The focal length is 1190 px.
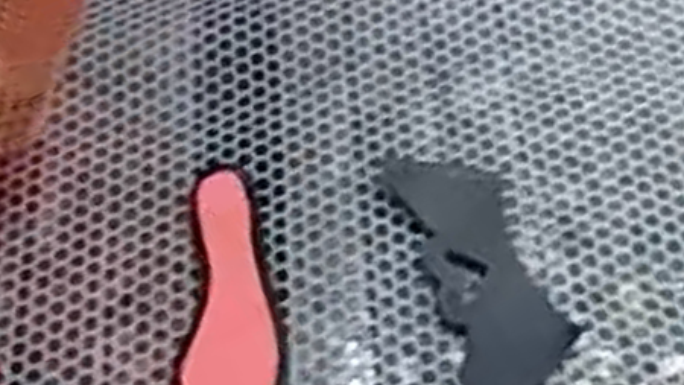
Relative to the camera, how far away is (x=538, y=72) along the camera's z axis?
981 millimetres

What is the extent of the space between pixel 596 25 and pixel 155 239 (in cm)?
41.2

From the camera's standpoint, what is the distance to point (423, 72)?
0.982 metres

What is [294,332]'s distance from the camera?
0.861 meters

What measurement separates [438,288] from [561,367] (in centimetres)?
10.6

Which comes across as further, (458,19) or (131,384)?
(458,19)

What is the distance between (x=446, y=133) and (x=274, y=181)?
5.62 inches

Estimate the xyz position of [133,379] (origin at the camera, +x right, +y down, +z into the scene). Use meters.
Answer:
(-0.149, 0.133, 0.852)

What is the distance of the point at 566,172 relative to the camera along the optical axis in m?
0.925

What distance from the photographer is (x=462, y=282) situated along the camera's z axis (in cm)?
87.7

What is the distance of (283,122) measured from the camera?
37.96 inches

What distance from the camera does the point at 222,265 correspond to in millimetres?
895

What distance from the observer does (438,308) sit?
868 millimetres

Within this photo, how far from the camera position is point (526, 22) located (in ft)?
3.323

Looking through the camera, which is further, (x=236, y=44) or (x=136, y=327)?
(x=236, y=44)

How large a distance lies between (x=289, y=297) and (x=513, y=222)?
179mm

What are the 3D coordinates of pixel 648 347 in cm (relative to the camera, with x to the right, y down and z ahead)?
(21.6, 10.9, 84.2)

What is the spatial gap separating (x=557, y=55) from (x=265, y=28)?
0.247 metres

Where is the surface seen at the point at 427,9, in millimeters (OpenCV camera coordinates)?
(74, -157, 1019)

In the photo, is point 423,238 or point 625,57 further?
point 625,57

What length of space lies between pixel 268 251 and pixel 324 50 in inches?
7.68
